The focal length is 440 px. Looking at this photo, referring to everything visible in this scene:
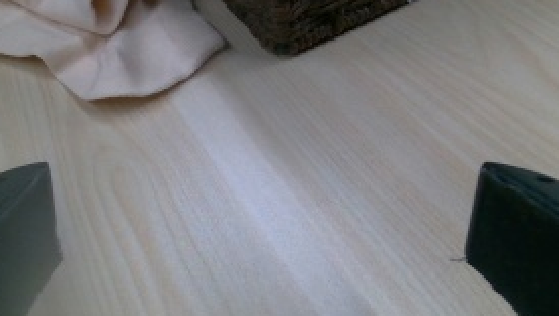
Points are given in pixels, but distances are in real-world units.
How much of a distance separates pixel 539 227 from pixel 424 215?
0.266ft

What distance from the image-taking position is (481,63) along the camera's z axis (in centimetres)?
20.5

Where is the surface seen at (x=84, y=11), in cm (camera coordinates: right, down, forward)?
(-9.8, -7.4, 20.9)

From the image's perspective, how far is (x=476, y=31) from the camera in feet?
0.713

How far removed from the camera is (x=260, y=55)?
206 mm

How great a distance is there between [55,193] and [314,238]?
0.327 feet

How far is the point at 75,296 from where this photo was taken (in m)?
0.140

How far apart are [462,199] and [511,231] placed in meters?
0.082

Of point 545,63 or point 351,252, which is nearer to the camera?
point 351,252

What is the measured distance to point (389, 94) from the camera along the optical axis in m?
0.193

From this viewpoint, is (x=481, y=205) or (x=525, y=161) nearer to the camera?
(x=481, y=205)

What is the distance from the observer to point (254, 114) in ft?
0.609

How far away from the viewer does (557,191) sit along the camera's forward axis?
83mm

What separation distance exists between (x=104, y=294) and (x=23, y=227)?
74 millimetres

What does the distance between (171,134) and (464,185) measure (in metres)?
0.113

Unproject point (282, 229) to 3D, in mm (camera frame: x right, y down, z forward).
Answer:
(1, 25, 156)

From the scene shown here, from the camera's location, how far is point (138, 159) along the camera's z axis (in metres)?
0.171

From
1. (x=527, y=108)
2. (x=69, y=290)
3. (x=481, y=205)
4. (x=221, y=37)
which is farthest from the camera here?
(x=221, y=37)

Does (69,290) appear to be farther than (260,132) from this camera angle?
No

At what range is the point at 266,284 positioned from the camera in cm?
14.5

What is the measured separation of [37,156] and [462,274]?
16.4cm

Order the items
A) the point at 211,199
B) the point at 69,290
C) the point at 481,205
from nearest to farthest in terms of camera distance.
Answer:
the point at 481,205, the point at 69,290, the point at 211,199

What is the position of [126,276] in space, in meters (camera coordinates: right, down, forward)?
(-0.052, 0.040, 0.145)
